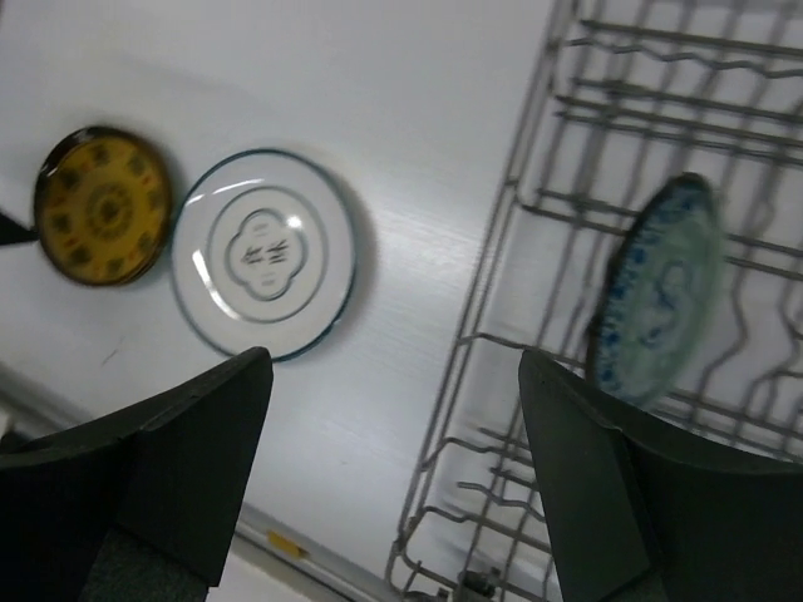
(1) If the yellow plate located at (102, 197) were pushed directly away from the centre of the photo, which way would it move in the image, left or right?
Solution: left
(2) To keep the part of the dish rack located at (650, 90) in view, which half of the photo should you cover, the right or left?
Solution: left
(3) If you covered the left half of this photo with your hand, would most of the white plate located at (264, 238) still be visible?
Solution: no
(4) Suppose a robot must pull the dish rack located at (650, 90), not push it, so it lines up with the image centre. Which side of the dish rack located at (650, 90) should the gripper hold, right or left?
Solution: left
